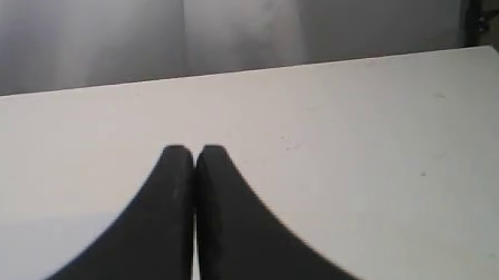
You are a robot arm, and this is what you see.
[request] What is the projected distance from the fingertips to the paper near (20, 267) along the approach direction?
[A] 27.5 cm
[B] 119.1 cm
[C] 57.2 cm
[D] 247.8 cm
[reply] A
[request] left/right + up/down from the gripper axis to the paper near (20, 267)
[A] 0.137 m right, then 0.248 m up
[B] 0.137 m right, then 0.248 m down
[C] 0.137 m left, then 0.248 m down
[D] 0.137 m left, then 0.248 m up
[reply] C
